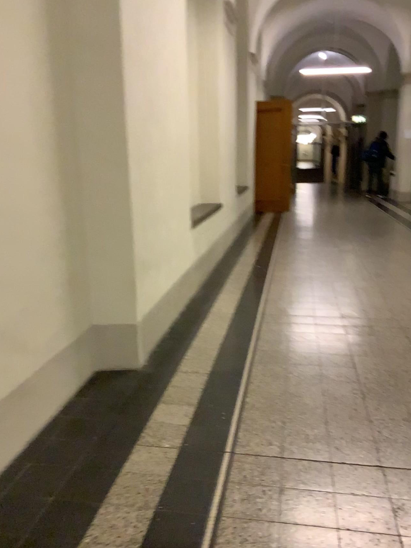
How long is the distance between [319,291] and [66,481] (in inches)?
129

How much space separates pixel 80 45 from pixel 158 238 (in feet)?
4.29

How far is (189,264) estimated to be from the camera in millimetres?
4457

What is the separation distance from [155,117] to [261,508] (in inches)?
98.5

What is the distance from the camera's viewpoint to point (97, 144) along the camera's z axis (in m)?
2.84

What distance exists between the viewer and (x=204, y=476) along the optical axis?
205cm

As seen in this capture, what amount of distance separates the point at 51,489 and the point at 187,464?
546 mm

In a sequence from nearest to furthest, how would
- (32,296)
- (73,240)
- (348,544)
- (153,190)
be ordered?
(348,544) < (32,296) < (73,240) < (153,190)

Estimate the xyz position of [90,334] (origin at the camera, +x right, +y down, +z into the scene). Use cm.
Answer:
(-67, 36, 299)

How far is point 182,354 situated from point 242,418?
0.94 meters

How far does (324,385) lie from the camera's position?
286 cm

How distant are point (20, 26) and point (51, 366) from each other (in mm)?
1563

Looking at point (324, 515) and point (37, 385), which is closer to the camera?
point (324, 515)

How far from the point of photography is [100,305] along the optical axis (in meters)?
2.99

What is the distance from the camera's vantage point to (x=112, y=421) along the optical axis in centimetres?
250

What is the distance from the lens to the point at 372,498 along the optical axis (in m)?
1.92

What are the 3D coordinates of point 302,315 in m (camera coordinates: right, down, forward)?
(0.78, 0.33, 4.10)

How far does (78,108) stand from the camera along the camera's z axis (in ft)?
9.18

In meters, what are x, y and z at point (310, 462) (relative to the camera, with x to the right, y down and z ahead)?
(0.44, 0.79, 2.13)

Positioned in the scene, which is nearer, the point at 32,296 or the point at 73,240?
the point at 32,296

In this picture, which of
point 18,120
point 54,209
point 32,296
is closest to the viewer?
point 18,120

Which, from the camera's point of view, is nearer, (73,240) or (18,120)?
(18,120)

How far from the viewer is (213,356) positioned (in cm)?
335
